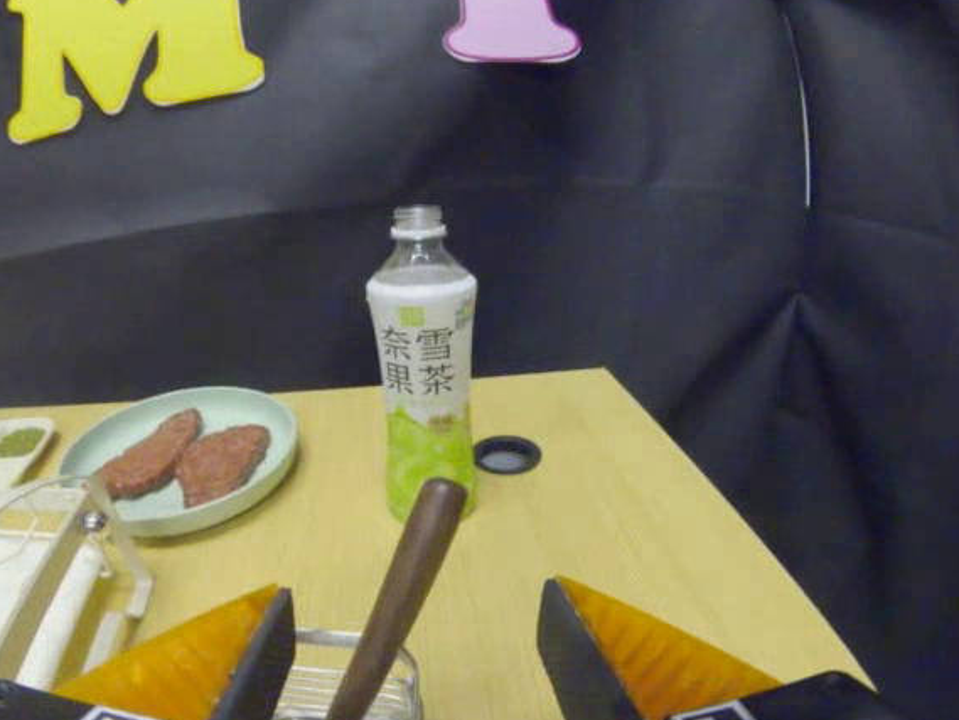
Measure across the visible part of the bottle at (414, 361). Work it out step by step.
True size ≈ 4.8 cm
Opposite edges: (380, 361), (471, 361)
Apparent size = 471 - 380 = 91 px
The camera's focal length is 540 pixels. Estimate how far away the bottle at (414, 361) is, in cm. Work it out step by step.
Depth = focal length * true size / apparent size = 540 * 4.8 / 91 = 28.5 cm
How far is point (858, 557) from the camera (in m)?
0.506
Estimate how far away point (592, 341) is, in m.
0.638
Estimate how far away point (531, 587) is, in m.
0.273
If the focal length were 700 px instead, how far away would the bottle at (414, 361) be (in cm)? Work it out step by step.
Depth = focal length * true size / apparent size = 700 * 4.8 / 91 = 36.9 cm
